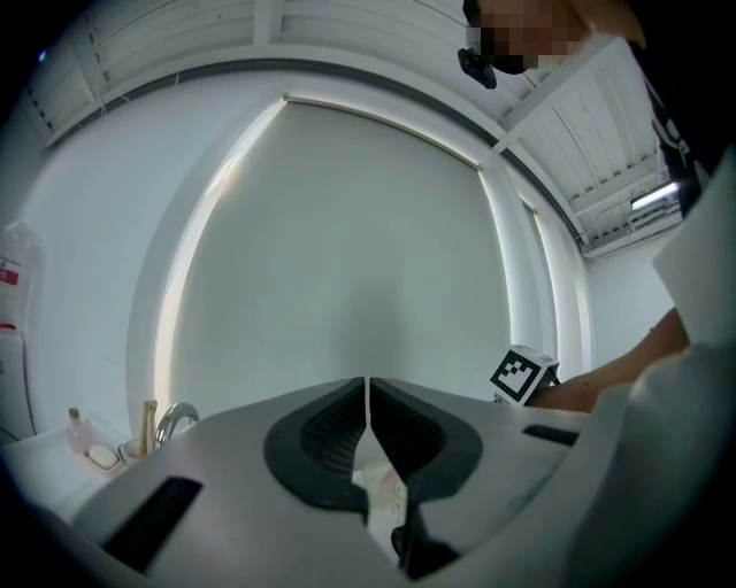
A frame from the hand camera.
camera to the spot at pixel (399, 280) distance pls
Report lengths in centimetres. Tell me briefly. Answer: The depth of the spot at pixel (399, 280) is 67.3 centimetres.
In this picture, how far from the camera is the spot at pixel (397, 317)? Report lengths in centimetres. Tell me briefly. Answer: The depth of the spot at pixel (397, 317) is 63.5 centimetres.
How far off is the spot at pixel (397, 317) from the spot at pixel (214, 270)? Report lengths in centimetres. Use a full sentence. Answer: A string stretched from the spot at pixel (214, 270) to the spot at pixel (397, 317) would measure 65.6 centimetres.
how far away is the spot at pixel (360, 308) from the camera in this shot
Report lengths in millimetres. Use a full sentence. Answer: The camera sees the spot at pixel (360, 308) at a depth of 594 millimetres.
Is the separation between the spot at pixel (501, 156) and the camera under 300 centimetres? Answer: Yes.
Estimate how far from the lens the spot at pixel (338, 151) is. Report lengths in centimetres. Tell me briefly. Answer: The spot at pixel (338, 151) sits 73.3 centimetres from the camera.
